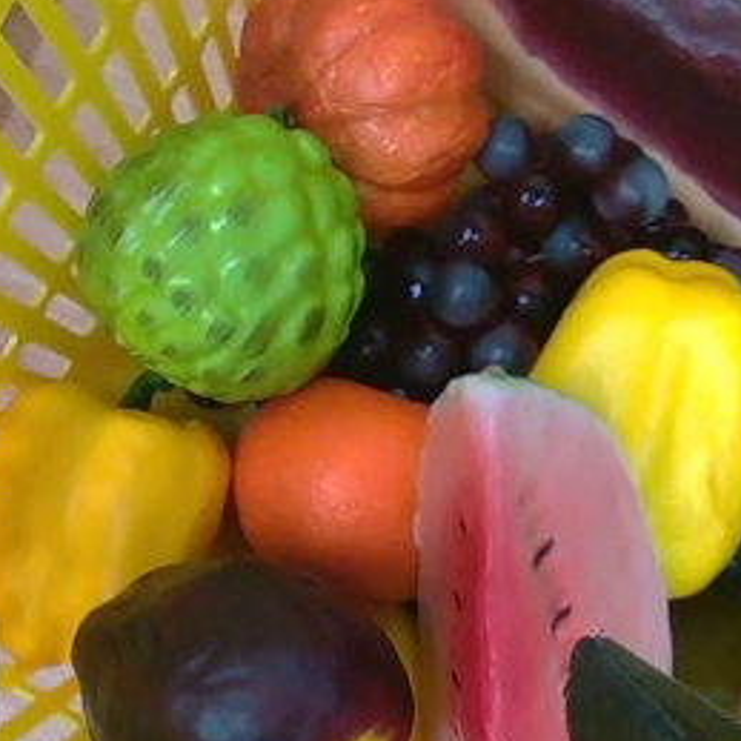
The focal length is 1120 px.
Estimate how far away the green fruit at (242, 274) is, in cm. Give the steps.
Actual size ≈ 7.1 cm
Edges: (147, 150), (316, 370)
Apparent size = √((316 − 147)² + (370 − 150)²) = 277 px
Distance from the camera = focal length × actual size / apparent size = 1120 × 7.1 / 277 = 28.7 cm
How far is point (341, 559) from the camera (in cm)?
30.7
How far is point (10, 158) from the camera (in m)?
0.252
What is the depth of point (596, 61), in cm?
31.7
